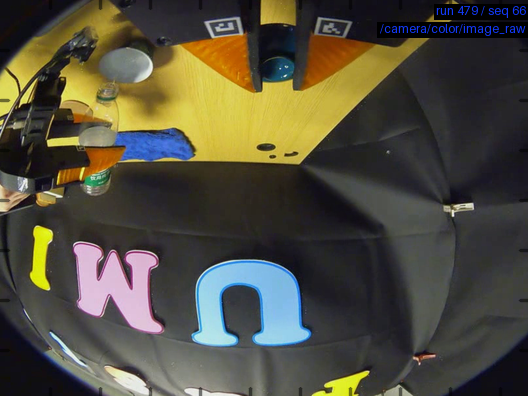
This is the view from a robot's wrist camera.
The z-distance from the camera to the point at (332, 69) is 10 centimeters.
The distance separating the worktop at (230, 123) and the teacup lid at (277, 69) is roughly 36 centimeters.
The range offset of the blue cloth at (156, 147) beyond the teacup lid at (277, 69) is 38 centimeters.
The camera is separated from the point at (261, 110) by 40 centimeters.
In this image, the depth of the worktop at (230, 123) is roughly 45 centimeters.
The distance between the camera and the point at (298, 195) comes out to 64 centimeters.
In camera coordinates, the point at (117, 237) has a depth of 51 centimeters.
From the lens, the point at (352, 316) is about 50 centimeters away.
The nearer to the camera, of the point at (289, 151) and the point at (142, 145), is the point at (142, 145).
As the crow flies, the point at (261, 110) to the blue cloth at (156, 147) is 30 centimeters.
